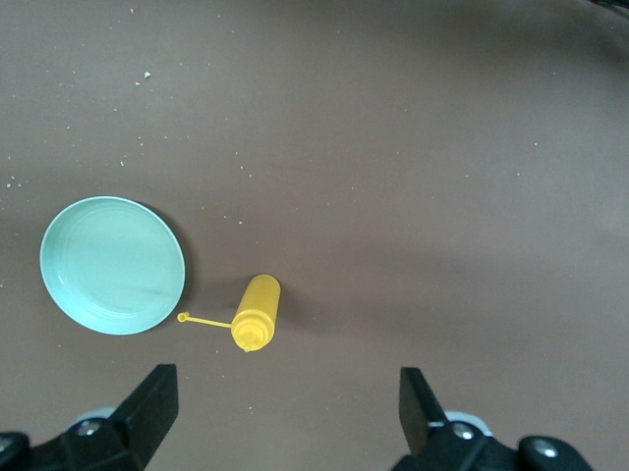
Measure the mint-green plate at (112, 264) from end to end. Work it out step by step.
Physical size ~ 19.8 cm
Opposite edges: (40, 265), (184, 265)
Size in pixels = 184 - 40 = 144 px
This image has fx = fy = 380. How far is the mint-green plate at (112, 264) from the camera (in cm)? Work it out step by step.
Depth = focal length * physical size / size in pixels = 380 * 19.8 / 144 = 52.2 cm
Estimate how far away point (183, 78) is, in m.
0.50
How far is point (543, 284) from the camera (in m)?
0.56
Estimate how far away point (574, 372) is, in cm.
58.6
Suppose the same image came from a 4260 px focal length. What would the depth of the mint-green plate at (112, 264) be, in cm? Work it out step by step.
Depth = focal length * physical size / size in pixels = 4260 * 19.8 / 144 = 585.8 cm
